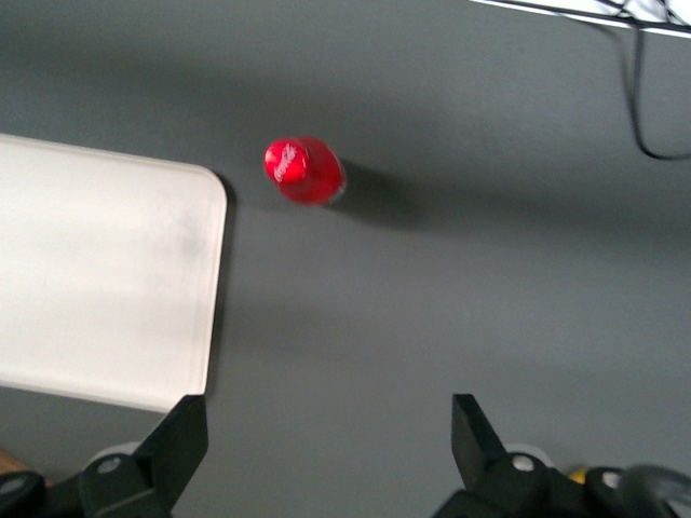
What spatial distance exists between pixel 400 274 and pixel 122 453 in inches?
12.96

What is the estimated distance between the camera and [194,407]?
0.133 meters

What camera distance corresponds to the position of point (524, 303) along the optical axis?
414 mm

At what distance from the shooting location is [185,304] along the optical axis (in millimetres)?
427

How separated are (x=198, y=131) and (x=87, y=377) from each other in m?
0.286

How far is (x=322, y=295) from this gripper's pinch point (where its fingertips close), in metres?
0.266

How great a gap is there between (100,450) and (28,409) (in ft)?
0.294

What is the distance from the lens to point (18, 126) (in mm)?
410

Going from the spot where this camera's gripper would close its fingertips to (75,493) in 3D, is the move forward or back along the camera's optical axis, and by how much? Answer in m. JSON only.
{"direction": "back", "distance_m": 0.063}

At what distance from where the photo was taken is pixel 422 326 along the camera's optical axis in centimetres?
41.9

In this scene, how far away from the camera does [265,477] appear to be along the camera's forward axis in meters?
0.444

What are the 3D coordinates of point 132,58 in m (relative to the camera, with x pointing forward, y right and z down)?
(0.400, -0.212, -0.195)

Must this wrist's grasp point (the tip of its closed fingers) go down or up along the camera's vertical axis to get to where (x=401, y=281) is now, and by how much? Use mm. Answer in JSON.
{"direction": "up", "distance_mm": 32}

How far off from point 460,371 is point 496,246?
0.432 ft

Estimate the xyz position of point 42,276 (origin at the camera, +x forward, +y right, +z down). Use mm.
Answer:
(429, -320, 18)

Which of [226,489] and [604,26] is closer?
[604,26]

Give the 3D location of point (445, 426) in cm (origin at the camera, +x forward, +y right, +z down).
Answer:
(42.9, 9.8, 17.3)

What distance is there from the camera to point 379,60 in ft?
1.288

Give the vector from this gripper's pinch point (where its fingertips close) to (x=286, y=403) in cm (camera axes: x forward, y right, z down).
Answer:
(27.8, -5.7, 9.6)

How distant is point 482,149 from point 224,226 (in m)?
0.264

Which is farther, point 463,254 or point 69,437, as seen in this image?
point 69,437

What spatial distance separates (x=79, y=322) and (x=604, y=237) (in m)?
0.541

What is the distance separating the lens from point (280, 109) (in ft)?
1.318

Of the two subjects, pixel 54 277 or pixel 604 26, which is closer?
pixel 604 26

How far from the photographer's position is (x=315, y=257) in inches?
16.37
